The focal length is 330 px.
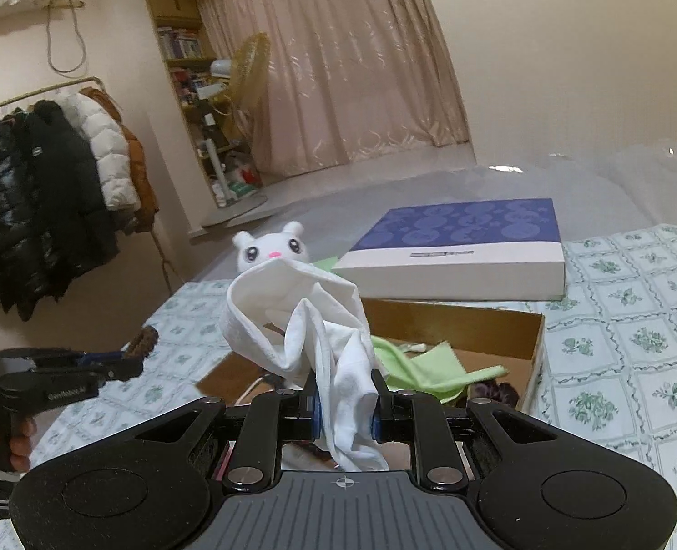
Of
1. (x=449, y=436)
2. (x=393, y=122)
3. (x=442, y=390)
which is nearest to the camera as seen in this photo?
(x=449, y=436)

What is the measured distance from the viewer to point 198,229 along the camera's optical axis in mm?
1727

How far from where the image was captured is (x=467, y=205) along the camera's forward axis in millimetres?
636

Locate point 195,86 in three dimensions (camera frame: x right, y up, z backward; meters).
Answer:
(-0.959, 1.279, -1.890)

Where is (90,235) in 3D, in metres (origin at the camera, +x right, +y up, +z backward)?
(-0.818, 0.143, -0.903)

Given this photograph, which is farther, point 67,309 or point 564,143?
point 67,309

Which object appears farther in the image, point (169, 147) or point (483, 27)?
point (169, 147)

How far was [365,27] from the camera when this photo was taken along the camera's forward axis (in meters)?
1.60

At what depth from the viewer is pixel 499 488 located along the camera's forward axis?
1.86 inches

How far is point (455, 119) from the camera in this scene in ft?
5.44

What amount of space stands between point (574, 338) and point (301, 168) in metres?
2.10

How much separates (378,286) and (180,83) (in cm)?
205.7

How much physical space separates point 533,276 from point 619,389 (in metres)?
0.19

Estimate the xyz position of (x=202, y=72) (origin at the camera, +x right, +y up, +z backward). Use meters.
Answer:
(-0.944, 1.423, -1.930)

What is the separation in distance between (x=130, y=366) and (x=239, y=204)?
1700 mm

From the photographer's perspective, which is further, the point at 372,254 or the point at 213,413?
the point at 372,254

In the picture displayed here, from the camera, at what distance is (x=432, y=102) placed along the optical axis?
66.10 inches

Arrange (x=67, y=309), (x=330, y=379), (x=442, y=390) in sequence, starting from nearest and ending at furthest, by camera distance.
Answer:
(x=330, y=379), (x=442, y=390), (x=67, y=309)

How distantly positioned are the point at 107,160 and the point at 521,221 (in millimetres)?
1216

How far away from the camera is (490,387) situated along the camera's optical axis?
0.27 meters

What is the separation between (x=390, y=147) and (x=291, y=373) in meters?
2.02

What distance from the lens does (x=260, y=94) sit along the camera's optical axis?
5.228 ft

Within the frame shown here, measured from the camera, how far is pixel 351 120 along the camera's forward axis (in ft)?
6.31
